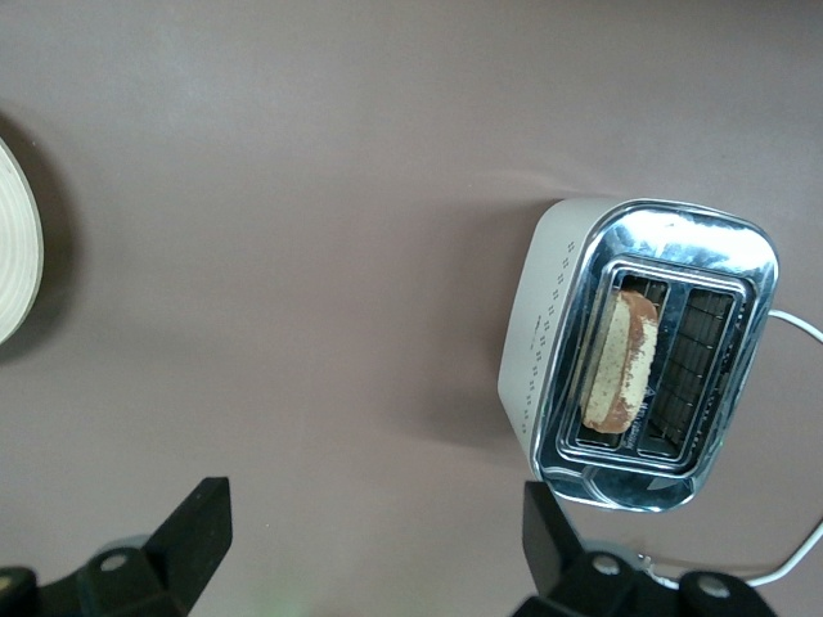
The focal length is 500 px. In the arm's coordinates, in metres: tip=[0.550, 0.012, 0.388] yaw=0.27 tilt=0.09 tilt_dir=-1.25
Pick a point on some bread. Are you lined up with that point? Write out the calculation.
Bread: at (620, 361)
Going straight down, the gripper lands at: (399, 293)
Error right in the image ~ 0.153 m
Error up in the image ~ -0.013 m
Image right, in the arm's axes = (cos(yaw), sin(yaw)) = (cos(0.27), sin(0.27)) = (0.964, 0.267)
Image up, in the arm's axes = (-sin(yaw), cos(yaw)) = (-0.267, 0.964)
Move = error right * image right + error up * image up = 0.153 * (0.964, 0.267) + (-0.013) * (-0.267, 0.964) = (0.151, 0.028) m
Goal = tip + move = (0.550, 0.012) + (0.151, 0.028) = (0.701, 0.040) m
Length of the move = sqrt(0.151**2 + 0.028**2) = 0.154 m
Lined up (within 0.02 m)? 0.154 >= 0.02, so no
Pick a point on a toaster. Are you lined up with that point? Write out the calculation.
Toaster: at (553, 334)
Going straight down, the gripper lands at: (399, 293)
Error right in the image ~ 0.123 m
Error up in the image ~ -0.007 m
Image right, in the arm's axes = (cos(yaw), sin(yaw)) = (cos(0.27), sin(0.27)) = (0.964, 0.267)
Image up, in the arm's axes = (-sin(yaw), cos(yaw)) = (-0.267, 0.964)
Move = error right * image right + error up * image up = 0.123 * (0.964, 0.267) + (-0.007) * (-0.267, 0.964) = (0.120, 0.026) m
Goal = tip + move = (0.550, 0.012) + (0.120, 0.026) = (0.670, 0.038) m
Length of the move = sqrt(0.120**2 + 0.026**2) = 0.123 m
Lined up (within 0.02 m)? 0.123 >= 0.02, so no
